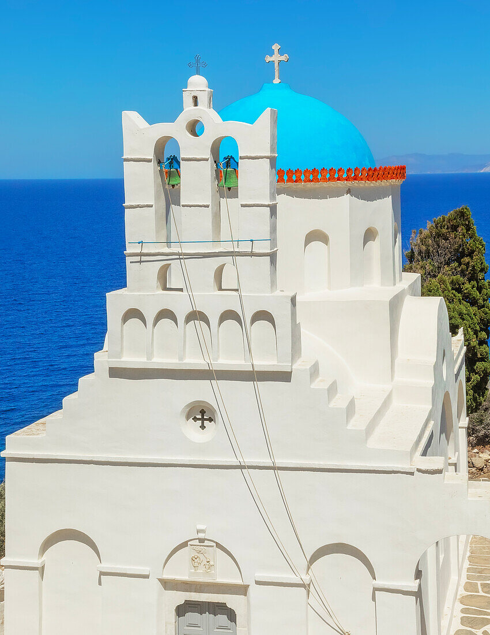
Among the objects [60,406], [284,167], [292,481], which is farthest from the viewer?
[60,406]

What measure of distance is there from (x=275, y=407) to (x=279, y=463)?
76 centimetres

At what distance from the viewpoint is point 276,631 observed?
11.5m

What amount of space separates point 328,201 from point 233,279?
213 cm

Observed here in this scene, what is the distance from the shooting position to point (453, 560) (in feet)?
54.3

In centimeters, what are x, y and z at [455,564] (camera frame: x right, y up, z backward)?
(423, -496, -1667)

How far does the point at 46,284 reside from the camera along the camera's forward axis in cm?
7619

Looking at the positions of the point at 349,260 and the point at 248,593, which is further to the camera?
the point at 349,260

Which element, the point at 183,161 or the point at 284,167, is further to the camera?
the point at 284,167

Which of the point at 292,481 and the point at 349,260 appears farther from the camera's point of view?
the point at 349,260

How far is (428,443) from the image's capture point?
41.1 ft

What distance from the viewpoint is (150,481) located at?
11.7 m

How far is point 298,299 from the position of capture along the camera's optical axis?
45.9 feet

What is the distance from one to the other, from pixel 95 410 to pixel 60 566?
2.38 m

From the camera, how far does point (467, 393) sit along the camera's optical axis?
89.1ft

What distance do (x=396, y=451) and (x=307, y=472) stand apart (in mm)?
1238

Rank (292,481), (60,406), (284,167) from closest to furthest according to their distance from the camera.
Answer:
(292,481)
(284,167)
(60,406)

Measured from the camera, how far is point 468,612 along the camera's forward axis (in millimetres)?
15305

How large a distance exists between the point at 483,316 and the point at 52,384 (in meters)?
25.6

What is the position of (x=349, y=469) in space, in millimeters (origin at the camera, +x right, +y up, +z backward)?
(1392, -2024, -11070)

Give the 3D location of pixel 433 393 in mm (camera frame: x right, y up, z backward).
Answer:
(3124, -1254, -13695)

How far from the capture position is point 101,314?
6309cm

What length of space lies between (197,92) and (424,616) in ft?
27.2
